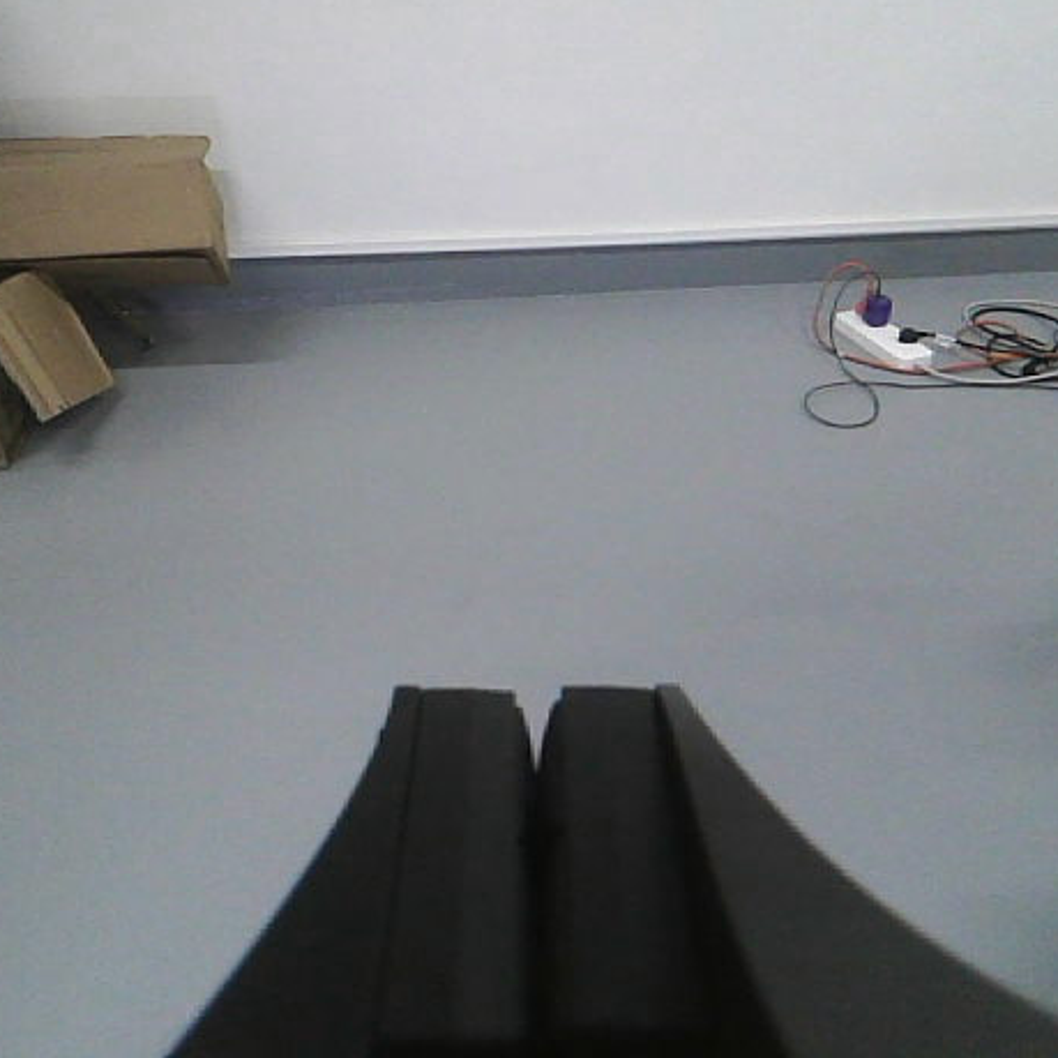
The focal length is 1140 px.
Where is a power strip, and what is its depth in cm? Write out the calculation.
Pixel: (883, 344)
Edge pixels: (835, 325), (933, 358)
Size in the image = √((933 - 835)² + (358 - 325)²) = 103 px
True size ≈ 19.9 cm
Depth = focal length · true size / size in the image = 1140 · 19.9 / 103 = 220.3 cm
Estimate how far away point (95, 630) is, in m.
1.508
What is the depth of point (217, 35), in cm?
203.2
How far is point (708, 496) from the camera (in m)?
1.794
